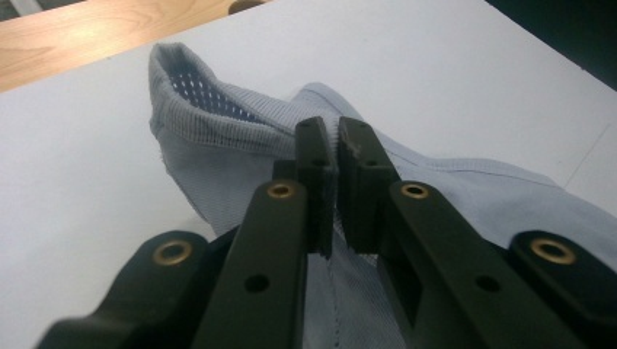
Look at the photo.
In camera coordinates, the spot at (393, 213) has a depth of 3.0 in.
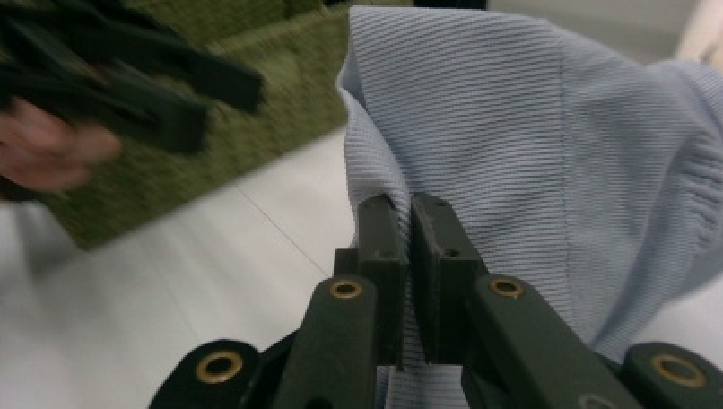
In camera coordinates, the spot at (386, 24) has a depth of 5.0 in.
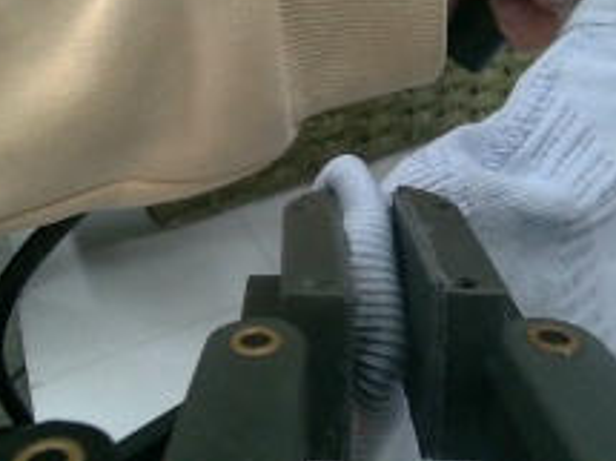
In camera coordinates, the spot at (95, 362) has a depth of 9.7 in.
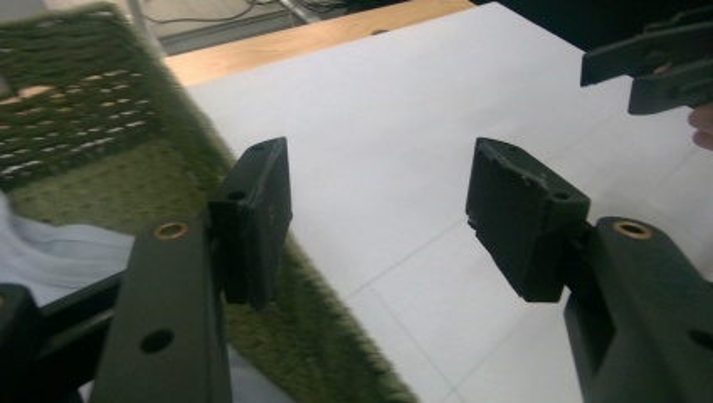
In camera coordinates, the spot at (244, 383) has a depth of 7.9 in.
